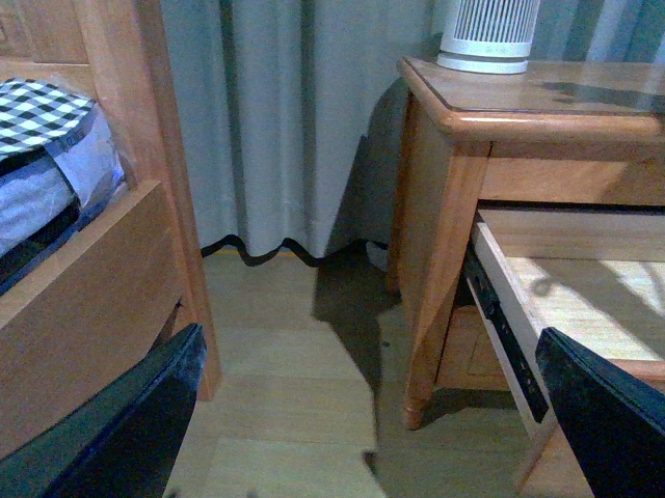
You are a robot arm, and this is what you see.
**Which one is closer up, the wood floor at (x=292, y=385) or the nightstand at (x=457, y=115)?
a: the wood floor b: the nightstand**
b

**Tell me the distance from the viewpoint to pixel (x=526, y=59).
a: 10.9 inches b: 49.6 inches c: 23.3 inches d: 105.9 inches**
c

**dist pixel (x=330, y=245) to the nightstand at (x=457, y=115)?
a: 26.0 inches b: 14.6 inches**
a

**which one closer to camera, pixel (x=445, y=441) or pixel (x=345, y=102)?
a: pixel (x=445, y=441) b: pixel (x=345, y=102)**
a

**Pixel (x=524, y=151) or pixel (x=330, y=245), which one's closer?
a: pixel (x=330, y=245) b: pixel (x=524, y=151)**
b

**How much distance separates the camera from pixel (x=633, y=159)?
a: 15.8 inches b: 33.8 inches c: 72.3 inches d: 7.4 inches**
a

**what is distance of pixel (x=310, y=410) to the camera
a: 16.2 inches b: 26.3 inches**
b

